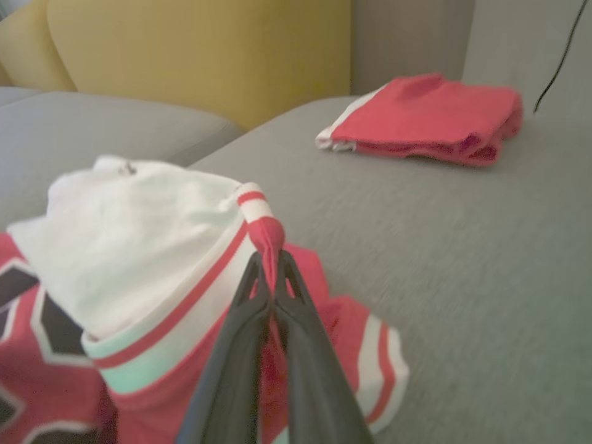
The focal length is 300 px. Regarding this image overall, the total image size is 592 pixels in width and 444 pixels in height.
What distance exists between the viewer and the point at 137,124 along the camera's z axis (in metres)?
0.57

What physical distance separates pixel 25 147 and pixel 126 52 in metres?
0.41

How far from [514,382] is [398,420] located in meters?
0.06

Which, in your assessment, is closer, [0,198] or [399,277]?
[399,277]

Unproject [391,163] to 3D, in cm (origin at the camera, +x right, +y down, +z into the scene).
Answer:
(8.9, -5.5, 29.4)

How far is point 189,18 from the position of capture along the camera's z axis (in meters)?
0.59

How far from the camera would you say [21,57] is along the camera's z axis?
4.643 feet

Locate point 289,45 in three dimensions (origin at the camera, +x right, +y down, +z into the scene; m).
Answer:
(-0.013, -0.326, 0.567)

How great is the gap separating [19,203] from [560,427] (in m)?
0.57

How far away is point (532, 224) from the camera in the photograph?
21.8 centimetres

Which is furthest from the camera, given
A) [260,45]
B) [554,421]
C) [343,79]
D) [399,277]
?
[343,79]

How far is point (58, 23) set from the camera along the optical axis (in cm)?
98.8

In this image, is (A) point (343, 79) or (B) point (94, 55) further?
(B) point (94, 55)

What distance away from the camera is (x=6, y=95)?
1.19 meters

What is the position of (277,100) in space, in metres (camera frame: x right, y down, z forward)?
(-0.038, -0.241, 0.608)

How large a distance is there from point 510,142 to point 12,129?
97.2 cm

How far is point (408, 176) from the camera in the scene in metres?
0.27

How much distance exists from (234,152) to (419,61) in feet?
1.76

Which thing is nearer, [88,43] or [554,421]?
[554,421]

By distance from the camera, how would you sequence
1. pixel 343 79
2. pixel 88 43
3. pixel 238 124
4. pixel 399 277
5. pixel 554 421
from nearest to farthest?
1. pixel 554 421
2. pixel 399 277
3. pixel 238 124
4. pixel 343 79
5. pixel 88 43

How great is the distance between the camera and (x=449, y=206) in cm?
23.7

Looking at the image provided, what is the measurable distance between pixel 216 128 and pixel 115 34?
0.52 meters

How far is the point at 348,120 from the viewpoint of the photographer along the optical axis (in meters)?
0.32
